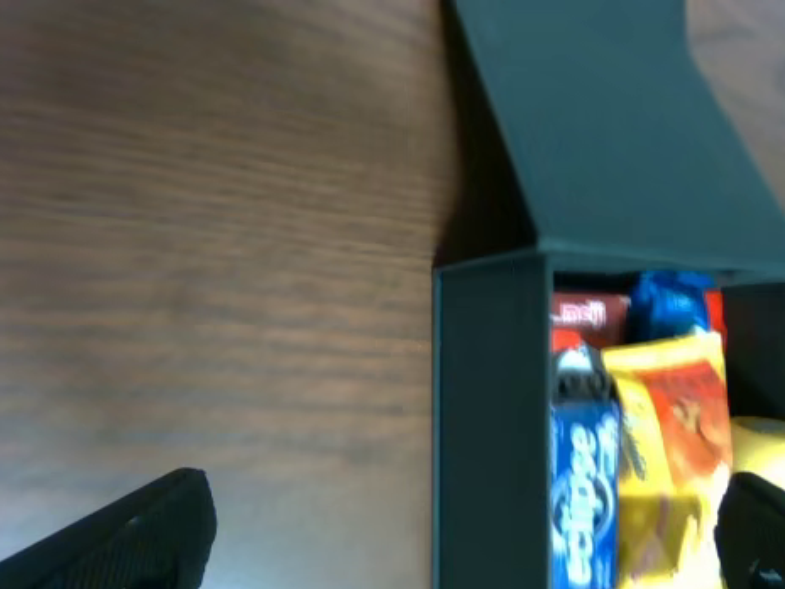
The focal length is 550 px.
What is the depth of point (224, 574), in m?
0.21
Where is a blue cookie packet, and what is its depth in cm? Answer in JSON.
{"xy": [582, 420], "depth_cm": 21.2}
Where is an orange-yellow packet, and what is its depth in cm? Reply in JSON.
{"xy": [665, 371], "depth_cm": 23.0}
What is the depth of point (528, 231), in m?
0.20
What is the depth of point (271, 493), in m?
0.22
